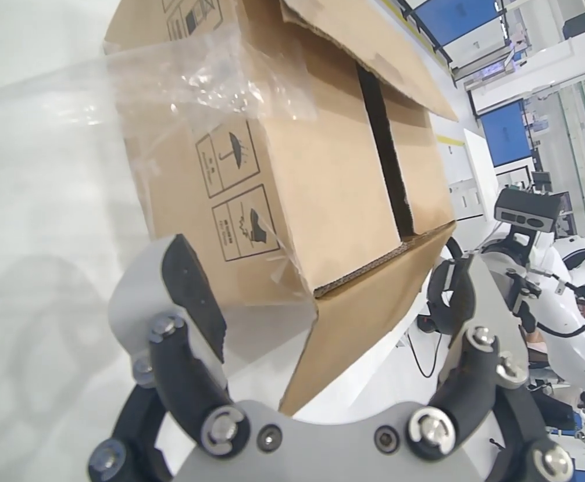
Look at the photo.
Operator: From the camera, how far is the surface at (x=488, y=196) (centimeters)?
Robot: approximately 145.3 cm
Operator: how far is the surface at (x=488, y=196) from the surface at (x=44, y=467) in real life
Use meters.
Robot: approximately 1.846 m
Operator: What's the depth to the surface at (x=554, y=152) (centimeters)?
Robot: approximately 530.1 cm
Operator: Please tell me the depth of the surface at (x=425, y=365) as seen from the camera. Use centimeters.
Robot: approximately 193.7 cm
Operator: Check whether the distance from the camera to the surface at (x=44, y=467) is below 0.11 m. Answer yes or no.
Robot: no
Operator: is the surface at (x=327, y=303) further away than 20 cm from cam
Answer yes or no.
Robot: no
